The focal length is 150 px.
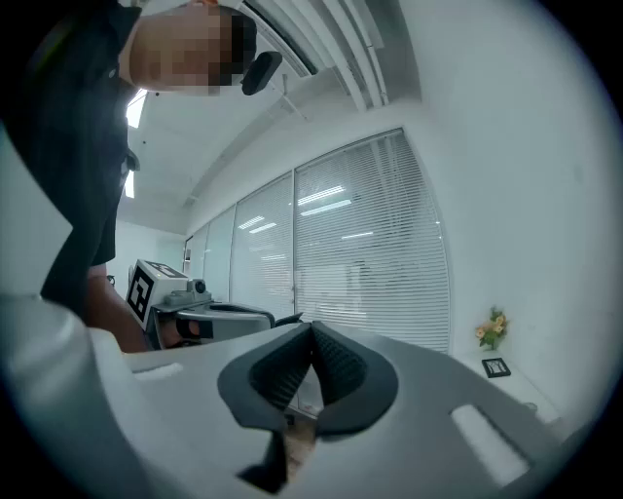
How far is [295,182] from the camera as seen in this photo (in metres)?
1.464

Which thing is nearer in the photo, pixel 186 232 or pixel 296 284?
pixel 296 284

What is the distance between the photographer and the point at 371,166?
1.059m

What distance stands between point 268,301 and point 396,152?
1.761m

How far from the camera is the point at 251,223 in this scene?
5.796 feet

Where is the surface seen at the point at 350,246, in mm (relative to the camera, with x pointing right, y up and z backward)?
(279, 30, -1055)

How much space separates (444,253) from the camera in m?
0.721

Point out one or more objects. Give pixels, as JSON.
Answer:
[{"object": "small plant", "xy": [491, 327]}]

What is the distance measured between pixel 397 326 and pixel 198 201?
4.996 meters

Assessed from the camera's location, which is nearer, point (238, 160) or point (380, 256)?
point (380, 256)

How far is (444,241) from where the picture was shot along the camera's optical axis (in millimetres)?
719

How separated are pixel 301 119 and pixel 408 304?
2377mm

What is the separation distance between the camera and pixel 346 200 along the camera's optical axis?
1.133 m

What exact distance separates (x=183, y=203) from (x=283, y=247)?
14.244ft

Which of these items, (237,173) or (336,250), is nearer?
(336,250)

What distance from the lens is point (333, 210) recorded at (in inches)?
46.49

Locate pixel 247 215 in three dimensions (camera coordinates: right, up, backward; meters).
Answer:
(-0.863, 0.457, -1.845)

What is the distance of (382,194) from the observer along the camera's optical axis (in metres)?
0.988
